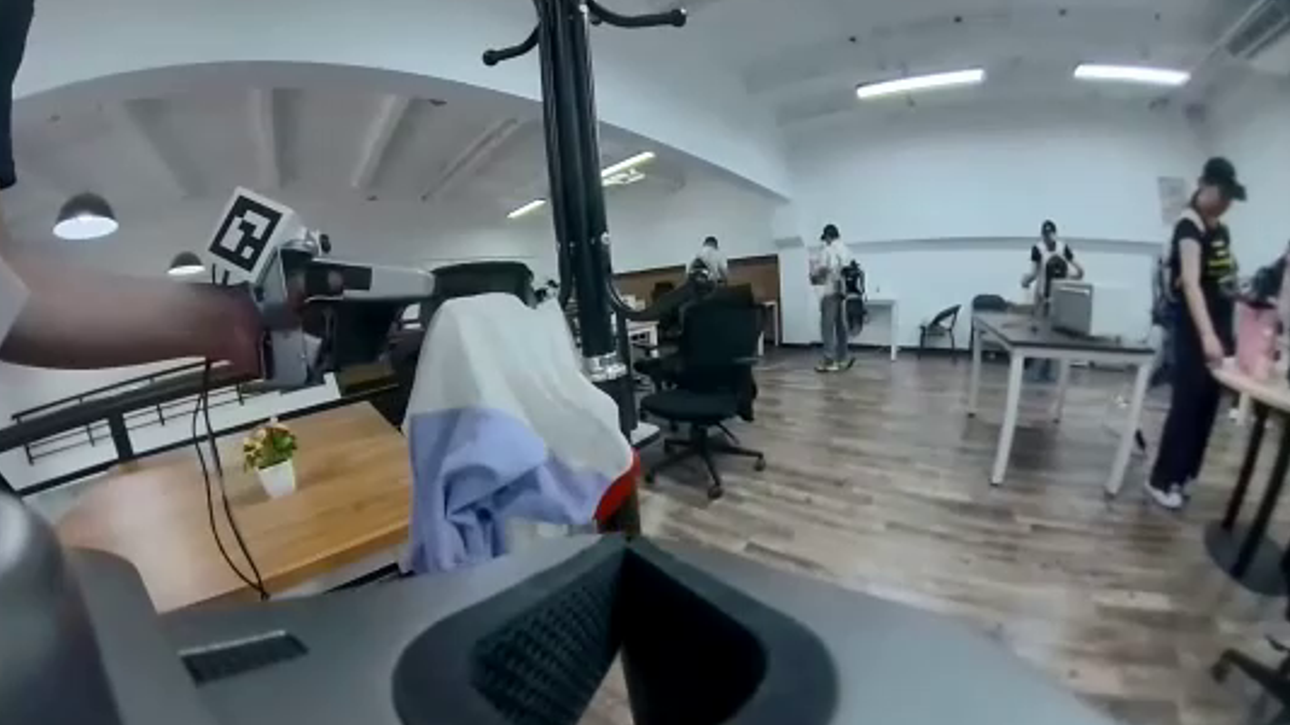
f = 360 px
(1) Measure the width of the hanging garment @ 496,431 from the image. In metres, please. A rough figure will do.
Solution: 0.17 metres
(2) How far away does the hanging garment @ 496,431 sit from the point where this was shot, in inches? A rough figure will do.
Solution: Somewhere near 10 inches.
